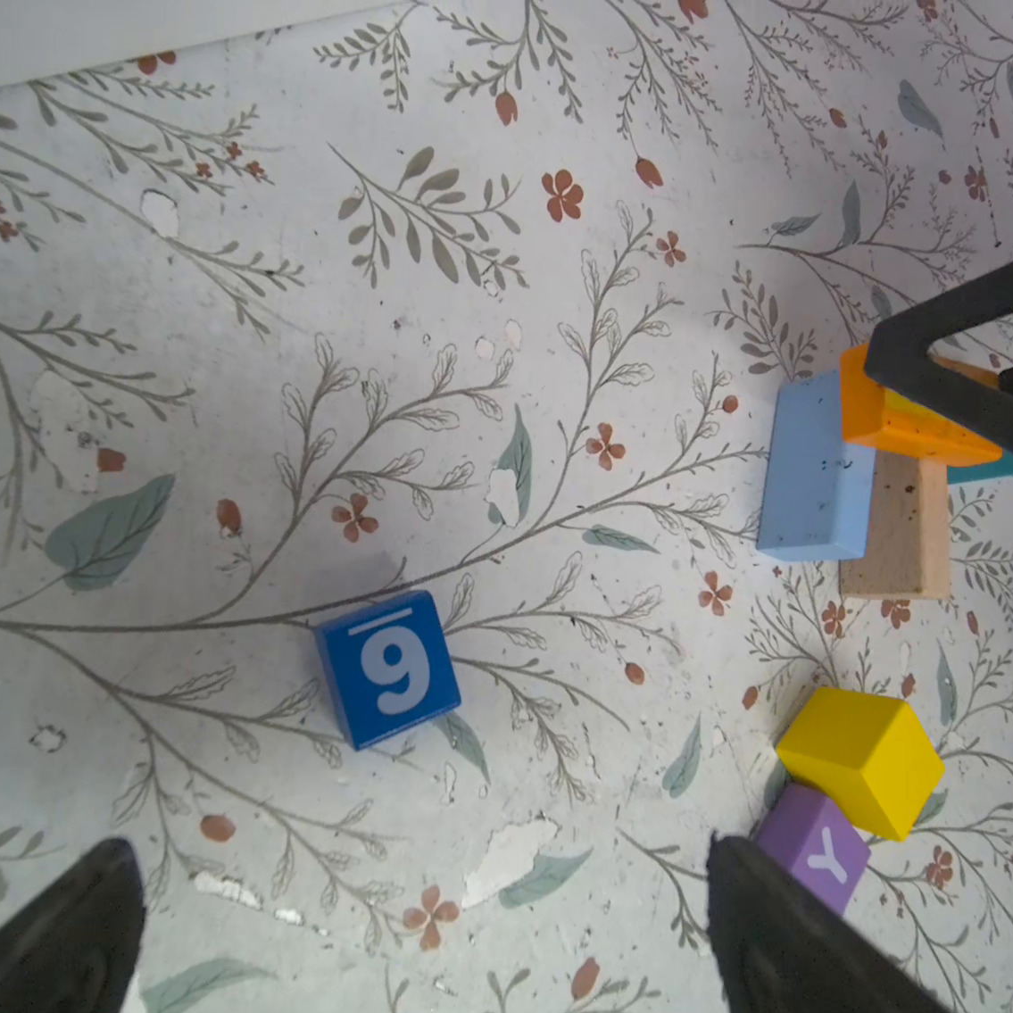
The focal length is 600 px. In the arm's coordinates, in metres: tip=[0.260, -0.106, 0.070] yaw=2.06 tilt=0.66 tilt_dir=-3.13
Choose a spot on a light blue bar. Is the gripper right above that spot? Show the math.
Light blue bar: at (817, 472)
Where the gripper would land: (339, 766)
Offset right in the image ≈ 0.158 m
Offset up in the image ≈ 0.080 m
Image right, in the arm's axes = (cos(yaw), sin(yaw)) = (cos(2.06), sin(2.06)) = (-0.470, 0.883)
Image up, in the arm's axes = (-sin(yaw), cos(yaw)) = (-0.883, -0.470)
Move = offset right × image right + offset up × image up = 0.158 × (-0.470, 0.883) + 0.080 × (-0.883, -0.470) = (-0.145, 0.102) m
New position = tip + move = (0.260, -0.106) + (-0.145, 0.102) = (0.115, -0.004) m
Length of the move = √((-0.145)² + 0.102²) = 0.177 m
Lined up (within 0.02 m)? 0.177 ≥ 0.02, so no
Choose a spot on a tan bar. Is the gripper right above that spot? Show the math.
Tan bar: at (900, 539)
Where the gripper would land: (339, 766)
Offset right in the image ≈ 0.193 m
Offset up in the image ≈ 0.059 m
Image right, in the arm's axes = (cos(yaw), sin(yaw)) = (cos(2.06), sin(2.06)) = (-0.470, 0.883)
Image up, in the arm's axes = (-sin(yaw), cos(yaw)) = (-0.883, -0.470)
Move = offset right × image right + offset up × image up = 0.193 × (-0.470, 0.883) + 0.059 × (-0.883, -0.470) = (-0.143, 0.143) m
New position = tip + move = (0.260, -0.106) + (-0.143, 0.143) = (0.117, 0.037) m
Length of the move = √((-0.143)² + 0.143²) = 0.202 m
Lined up (within 0.02 m)? 0.202 ≥ 0.02, so no
